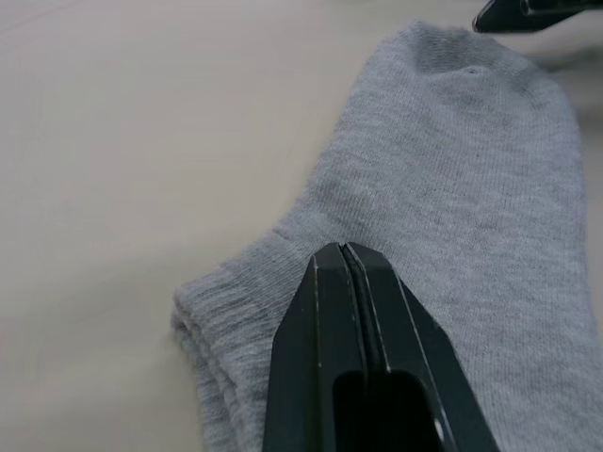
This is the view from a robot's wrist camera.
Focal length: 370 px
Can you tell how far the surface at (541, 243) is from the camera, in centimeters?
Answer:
10.5 cm
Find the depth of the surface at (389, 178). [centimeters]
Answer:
11.2 cm
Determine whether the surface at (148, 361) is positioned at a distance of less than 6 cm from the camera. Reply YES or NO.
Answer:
NO
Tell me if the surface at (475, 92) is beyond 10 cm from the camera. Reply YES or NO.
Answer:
YES
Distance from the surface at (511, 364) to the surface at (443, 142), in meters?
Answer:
0.077 m
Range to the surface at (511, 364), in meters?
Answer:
0.082 m
